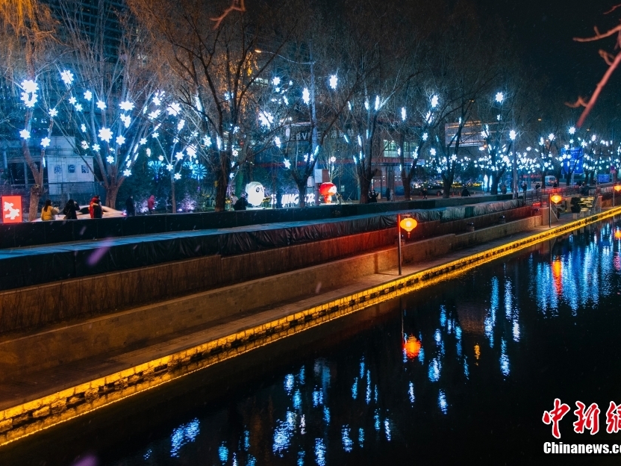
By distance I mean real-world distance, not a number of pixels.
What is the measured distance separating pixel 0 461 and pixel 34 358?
2.57m

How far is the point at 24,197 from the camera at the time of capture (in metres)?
36.9

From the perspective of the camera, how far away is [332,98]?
1349 inches

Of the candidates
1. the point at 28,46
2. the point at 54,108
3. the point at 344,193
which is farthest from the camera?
the point at 344,193

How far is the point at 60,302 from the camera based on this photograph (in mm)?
11880

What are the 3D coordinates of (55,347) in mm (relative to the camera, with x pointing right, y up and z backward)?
(-4453, -2003, -10856)

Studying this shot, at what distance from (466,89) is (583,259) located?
59.9 feet

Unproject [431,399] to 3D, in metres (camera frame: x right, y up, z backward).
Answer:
(1.99, -2.72, -10.02)

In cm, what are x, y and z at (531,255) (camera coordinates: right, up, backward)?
(1031, -106, -2842)

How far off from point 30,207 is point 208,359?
18470 millimetres

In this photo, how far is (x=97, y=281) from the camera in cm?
1264

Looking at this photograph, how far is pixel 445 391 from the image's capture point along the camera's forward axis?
408 inches

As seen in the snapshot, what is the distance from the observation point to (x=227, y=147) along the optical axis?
82.0 feet

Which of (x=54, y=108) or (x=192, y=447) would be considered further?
(x=54, y=108)

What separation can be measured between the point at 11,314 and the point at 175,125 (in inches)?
1155

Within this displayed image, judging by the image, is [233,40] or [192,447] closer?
[192,447]

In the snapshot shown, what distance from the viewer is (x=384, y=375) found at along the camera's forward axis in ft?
37.7

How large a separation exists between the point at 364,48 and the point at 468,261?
43.4ft

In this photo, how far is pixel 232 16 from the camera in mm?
25801

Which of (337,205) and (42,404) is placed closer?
(42,404)

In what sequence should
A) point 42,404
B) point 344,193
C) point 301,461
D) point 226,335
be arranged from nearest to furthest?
point 301,461 < point 42,404 < point 226,335 < point 344,193

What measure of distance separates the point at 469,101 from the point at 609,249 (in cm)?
1788

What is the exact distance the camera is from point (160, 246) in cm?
1484
